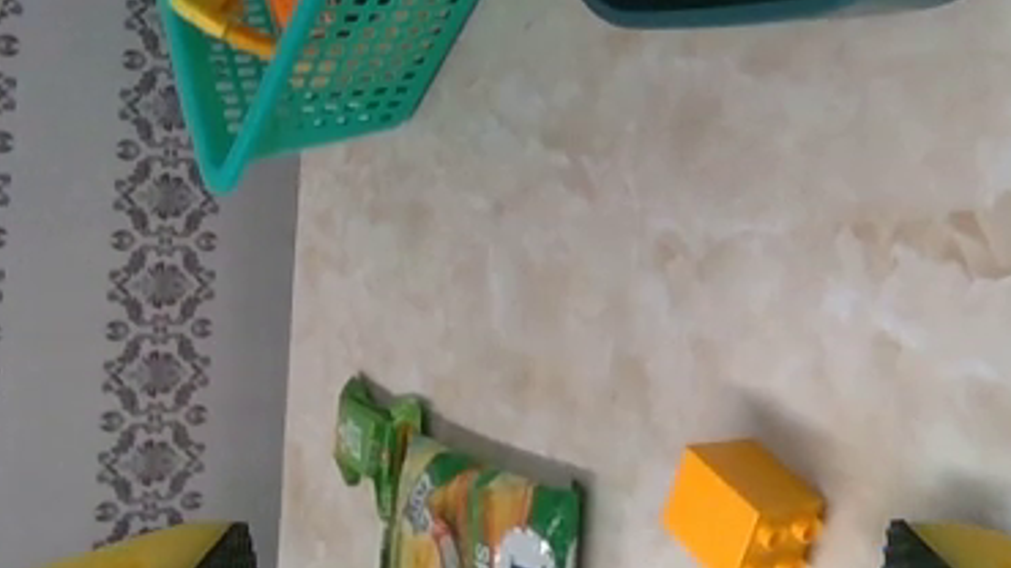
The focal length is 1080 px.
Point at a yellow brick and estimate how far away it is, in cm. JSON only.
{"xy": [744, 514], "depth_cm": 34.1}
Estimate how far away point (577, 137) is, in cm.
47.6
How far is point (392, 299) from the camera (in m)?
0.607
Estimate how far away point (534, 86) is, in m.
0.506
